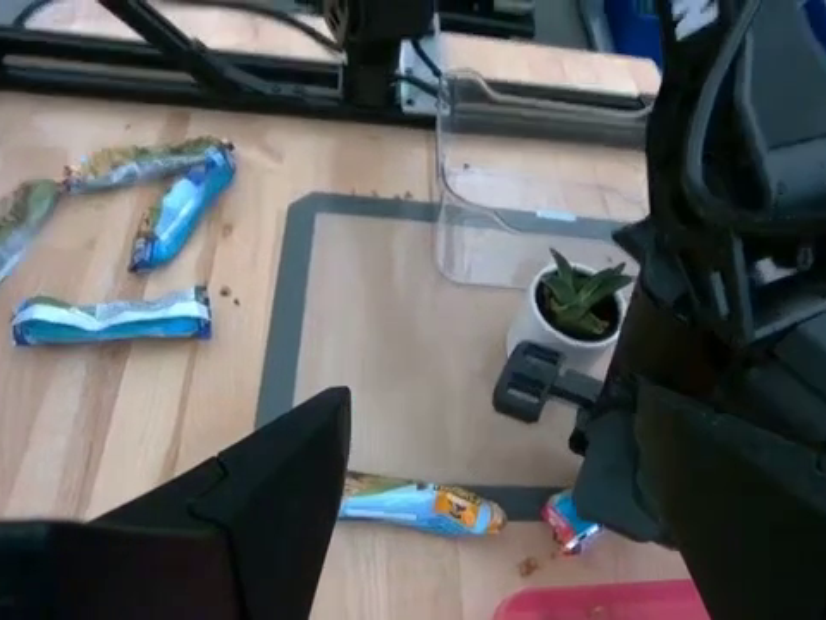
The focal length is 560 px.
**Does the small potted plant need to move down or up in the image so that it reaches the printed wrapper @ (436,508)? Format: JSON**
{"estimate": "down"}

**On the image's horizontal axis, does the printed wrapper fall left or right of the small potted plant? Format: JSON**
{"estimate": "left"}

**To avoid a collision with the plant pot @ (532,328), should the gripper sidestep left or right? Format: JSON**
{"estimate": "left"}

**In the image, to move the printed wrapper to the plant pot @ (532,328), is the direction down or up? Format: JSON**
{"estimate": "up"}

